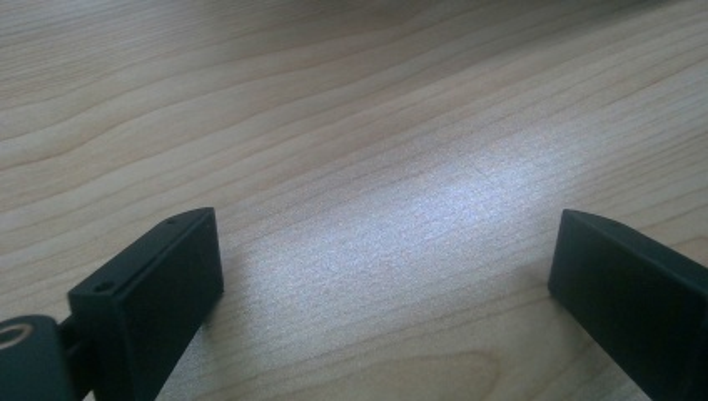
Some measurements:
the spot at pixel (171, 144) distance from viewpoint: 15.5 cm.
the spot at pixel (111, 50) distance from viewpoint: 18.6 cm.
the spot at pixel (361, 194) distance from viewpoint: 14.2 cm.
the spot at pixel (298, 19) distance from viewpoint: 19.5 cm.
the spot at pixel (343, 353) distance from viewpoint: 11.7 cm.
